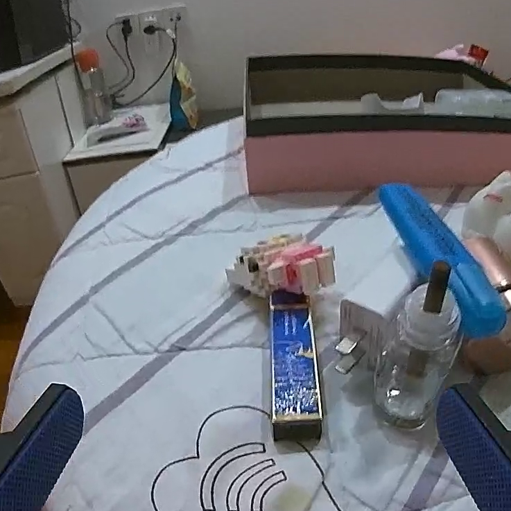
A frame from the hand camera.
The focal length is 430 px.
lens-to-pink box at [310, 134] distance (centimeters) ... 28.4
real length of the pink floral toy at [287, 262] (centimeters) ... 5.3
